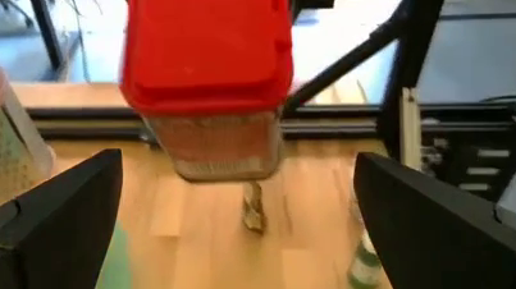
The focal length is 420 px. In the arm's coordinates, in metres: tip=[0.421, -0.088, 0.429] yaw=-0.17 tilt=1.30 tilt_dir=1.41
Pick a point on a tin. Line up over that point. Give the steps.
Tin: pixel (206, 28)
Spot straight below the gripper: below the picture
Error right in the picture: about -0.007 m
Error up in the picture: about 0.026 m
Picture right, in the arm's axes = (cos(yaw), sin(yaw)) = (cos(-0.17), sin(-0.17)) = (0.986, -0.169)
Picture up, in the arm's axes = (-sin(yaw), cos(yaw)) = (0.169, 0.986)
Move = error right * picture right + error up * picture up = -0.007 * (0.986, -0.169) + 0.026 * (0.169, 0.986) = (-0.003, 0.027) m
Goal = tip + move = (0.421, -0.088) + (-0.003, 0.027) = (0.418, -0.061) m
Length of the move = sqrt((-0.003)^2 + 0.027^2) = 0.027 m
Already lined up (within 0.02 m)? 0.027 >= 0.02, so no
